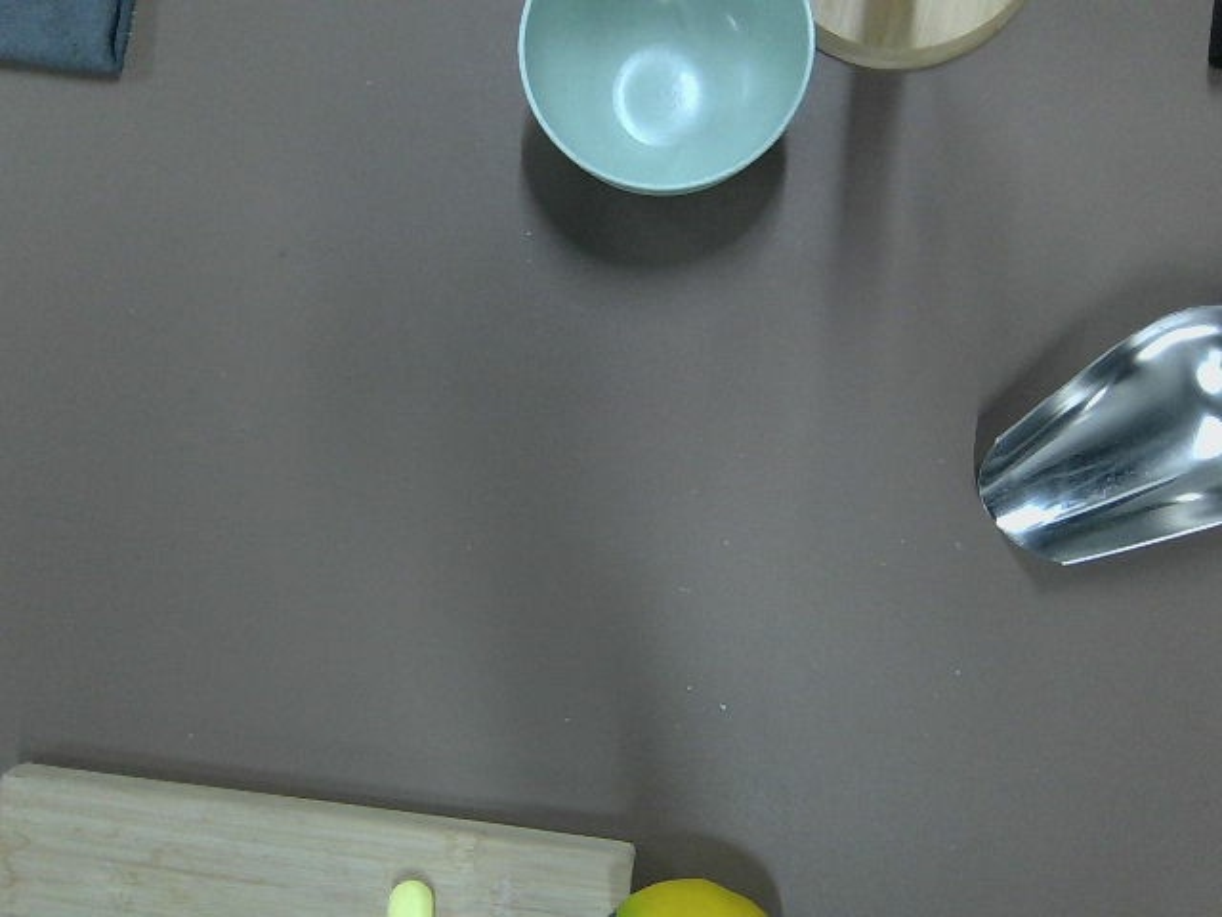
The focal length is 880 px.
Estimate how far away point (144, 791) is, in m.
0.450
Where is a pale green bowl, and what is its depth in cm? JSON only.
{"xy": [667, 86], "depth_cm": 44.9}
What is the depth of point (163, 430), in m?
0.468
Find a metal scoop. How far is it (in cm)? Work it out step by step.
Position in the image: (1119, 449)
Endpoints: (1090, 364), (1139, 546)
Size in the image = √((1139 - 1090)² + (546 - 364)²) = 188 px
Actual size ≈ 8.9 cm
Depth = focal length × actual size / size in the image = 880 × 8.9 / 188 = 41.7 cm
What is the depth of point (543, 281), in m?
0.457
